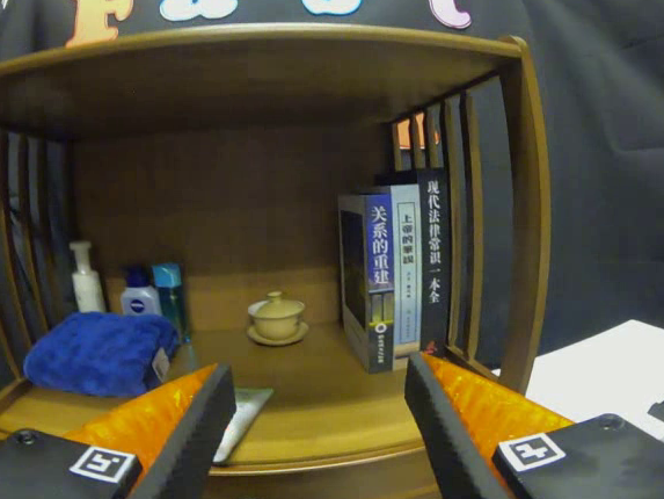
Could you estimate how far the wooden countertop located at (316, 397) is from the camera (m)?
0.418 m
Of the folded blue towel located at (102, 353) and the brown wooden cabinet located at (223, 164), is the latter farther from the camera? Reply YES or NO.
YES
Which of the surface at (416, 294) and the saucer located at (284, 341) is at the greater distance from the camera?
the saucer located at (284, 341)
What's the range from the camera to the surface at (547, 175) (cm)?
28.2 cm
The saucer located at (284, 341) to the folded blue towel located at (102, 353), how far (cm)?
27.0 cm
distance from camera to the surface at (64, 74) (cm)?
23.9 cm
